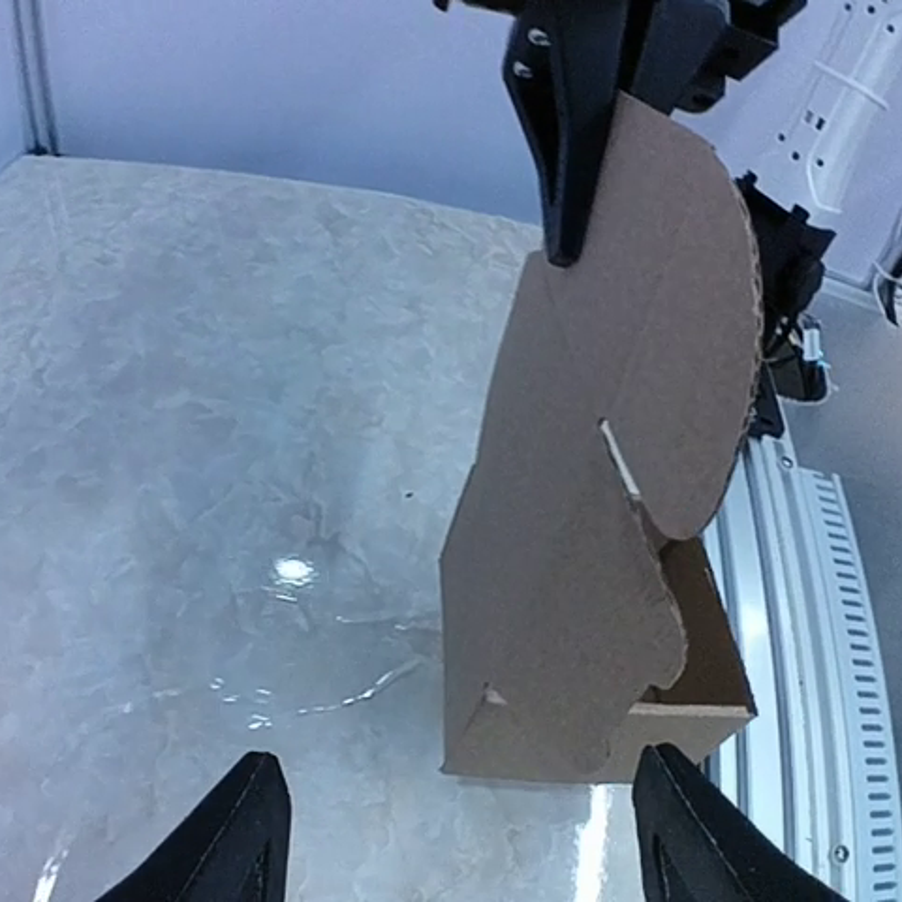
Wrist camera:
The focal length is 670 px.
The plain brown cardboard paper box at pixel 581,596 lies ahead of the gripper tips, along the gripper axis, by 55 millimeters.
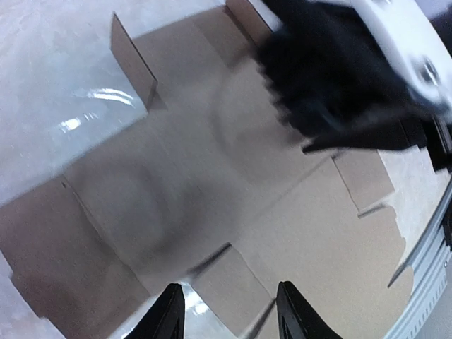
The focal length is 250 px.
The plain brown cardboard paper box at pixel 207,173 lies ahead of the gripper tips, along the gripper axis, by 87 millimeters.
